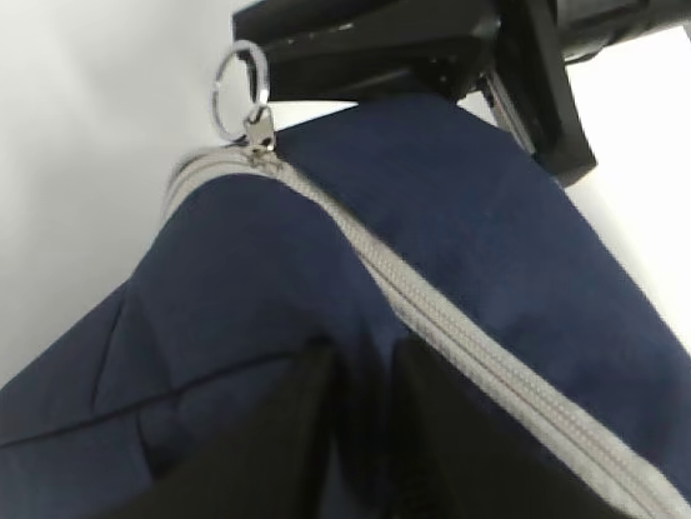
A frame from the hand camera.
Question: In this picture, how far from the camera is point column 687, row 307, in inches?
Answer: approximately 20.1 in

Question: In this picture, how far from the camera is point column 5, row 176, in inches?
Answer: approximately 11.5 in

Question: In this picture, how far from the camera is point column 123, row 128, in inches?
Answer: approximately 12.8 in

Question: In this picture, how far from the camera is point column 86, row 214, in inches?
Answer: approximately 12.1 in

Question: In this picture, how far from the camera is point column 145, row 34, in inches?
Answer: approximately 13.5 in

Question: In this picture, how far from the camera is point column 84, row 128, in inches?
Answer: approximately 12.4 in

